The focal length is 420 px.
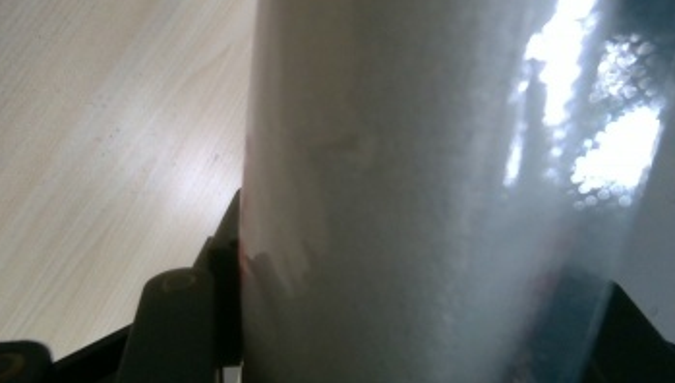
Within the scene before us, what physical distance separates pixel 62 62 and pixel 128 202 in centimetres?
10.9

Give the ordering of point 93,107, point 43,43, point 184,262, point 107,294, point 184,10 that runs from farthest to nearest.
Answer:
point 184,262 > point 107,294 > point 184,10 > point 93,107 > point 43,43

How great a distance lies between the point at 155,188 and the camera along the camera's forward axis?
284mm

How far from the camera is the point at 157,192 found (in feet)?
0.950

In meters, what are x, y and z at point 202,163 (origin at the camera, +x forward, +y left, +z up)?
(0.331, 0.109, 0.022)

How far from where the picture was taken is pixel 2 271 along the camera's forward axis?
0.191m

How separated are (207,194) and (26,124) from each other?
196mm

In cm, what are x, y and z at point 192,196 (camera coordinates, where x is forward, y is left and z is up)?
(33.8, 11.9, -0.4)

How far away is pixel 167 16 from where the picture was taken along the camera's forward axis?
22.3 centimetres

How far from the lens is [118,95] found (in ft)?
0.703

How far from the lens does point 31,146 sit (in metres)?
0.177

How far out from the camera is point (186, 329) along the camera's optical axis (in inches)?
2.47

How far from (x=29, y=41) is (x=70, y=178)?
74mm

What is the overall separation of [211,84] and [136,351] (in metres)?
0.263

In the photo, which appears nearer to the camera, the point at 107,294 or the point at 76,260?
the point at 76,260

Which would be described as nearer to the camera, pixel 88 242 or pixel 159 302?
pixel 159 302

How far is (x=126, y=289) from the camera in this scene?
304 millimetres
